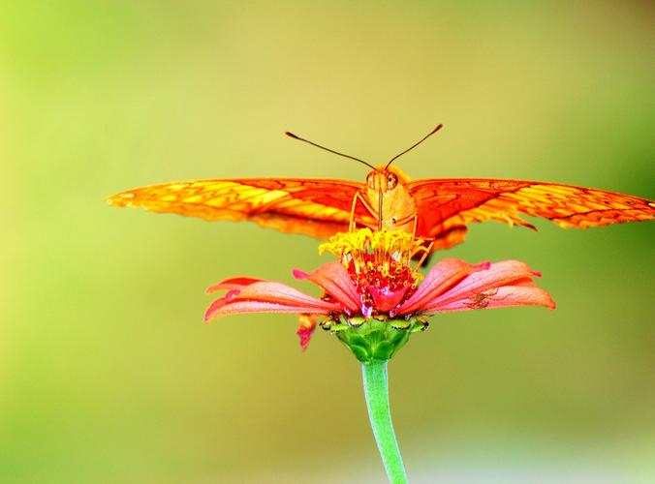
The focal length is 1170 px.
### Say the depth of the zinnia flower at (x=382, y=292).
Its depth is about 17.7 centimetres.

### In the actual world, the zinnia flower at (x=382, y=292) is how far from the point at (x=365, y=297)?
The distance is about 0.3 centimetres.

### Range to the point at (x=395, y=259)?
18.7 centimetres.

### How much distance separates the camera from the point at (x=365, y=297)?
17.8 centimetres.

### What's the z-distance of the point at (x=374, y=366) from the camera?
17.3 centimetres.

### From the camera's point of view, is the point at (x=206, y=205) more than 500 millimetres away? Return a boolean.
false

